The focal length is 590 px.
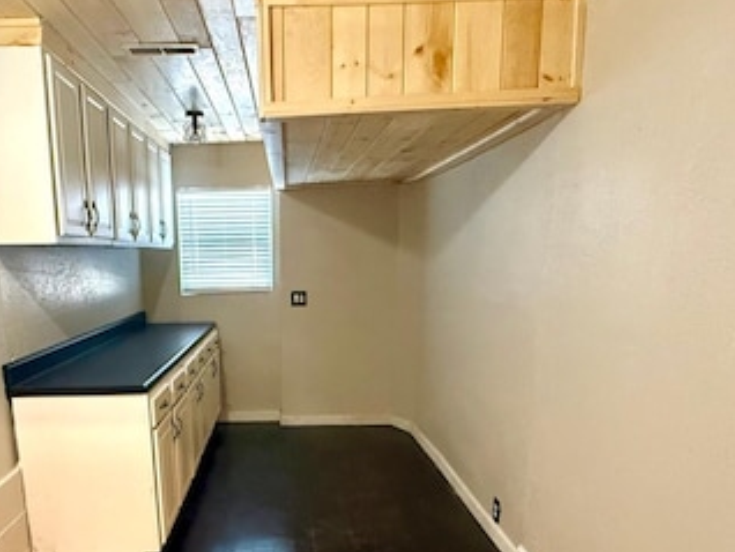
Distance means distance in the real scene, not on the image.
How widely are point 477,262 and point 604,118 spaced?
1286 mm

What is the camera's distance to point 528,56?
2287 millimetres

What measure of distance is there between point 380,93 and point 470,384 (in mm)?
1751

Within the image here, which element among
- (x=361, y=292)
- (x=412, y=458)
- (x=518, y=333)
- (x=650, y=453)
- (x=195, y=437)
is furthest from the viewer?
(x=361, y=292)

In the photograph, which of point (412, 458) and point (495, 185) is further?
point (412, 458)

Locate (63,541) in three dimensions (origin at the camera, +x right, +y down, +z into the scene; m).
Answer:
(-1.34, 1.16, 2.28)

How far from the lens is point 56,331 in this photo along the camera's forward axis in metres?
2.81

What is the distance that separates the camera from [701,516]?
1.53 metres

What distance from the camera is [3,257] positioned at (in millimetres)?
2266

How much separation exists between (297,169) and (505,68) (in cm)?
165

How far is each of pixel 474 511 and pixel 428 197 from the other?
2.16m

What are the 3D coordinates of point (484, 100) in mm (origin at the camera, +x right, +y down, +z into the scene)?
(357, -558, 2239)

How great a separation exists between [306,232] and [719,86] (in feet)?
11.2

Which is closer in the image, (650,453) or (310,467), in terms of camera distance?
(650,453)

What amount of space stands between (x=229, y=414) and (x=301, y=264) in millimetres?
1413

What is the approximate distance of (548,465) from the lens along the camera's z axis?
2.36 metres

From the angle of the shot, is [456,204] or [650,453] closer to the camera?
[650,453]

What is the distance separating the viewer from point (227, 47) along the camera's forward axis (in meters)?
2.65

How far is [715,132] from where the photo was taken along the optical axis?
161cm

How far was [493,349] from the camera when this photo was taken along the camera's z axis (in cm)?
303

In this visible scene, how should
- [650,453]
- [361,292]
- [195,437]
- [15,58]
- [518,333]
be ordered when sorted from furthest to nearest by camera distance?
[361,292], [195,437], [518,333], [15,58], [650,453]

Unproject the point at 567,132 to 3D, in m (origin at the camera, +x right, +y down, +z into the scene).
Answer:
(0.66, -0.46, 2.36)

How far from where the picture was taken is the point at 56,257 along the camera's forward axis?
9.29ft
